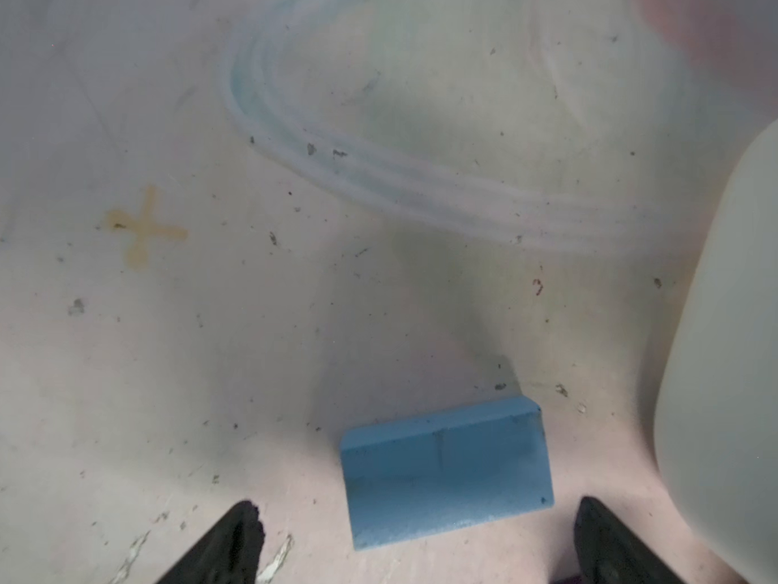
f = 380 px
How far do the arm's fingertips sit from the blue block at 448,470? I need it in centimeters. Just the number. 1.9
